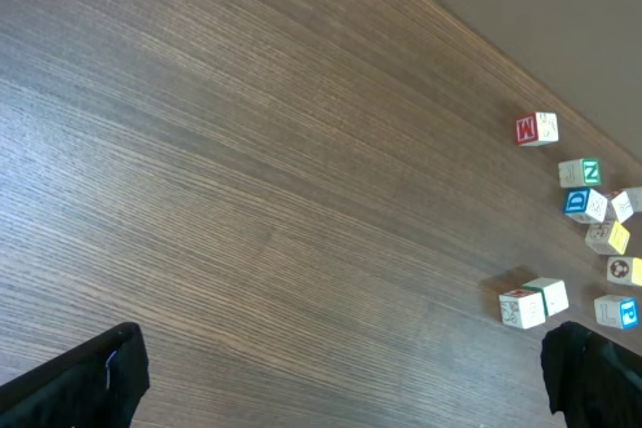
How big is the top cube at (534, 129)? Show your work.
True size ≈ 4.0 cm
Endpoints: (517, 129), (557, 129)
Size in pixels = 557 − 517 = 40 px
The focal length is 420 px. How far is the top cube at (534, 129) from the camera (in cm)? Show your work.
Distance = focal length × true size ÷ size in pixels = 420 × 4.0 ÷ 40 = 42.0 cm
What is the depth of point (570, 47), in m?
0.42
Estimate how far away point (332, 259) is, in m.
0.36
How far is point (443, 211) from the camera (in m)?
0.41
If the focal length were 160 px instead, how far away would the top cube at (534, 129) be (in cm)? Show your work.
Distance = focal length × true size ÷ size in pixels = 160 × 4.0 ÷ 40 = 16.0 cm
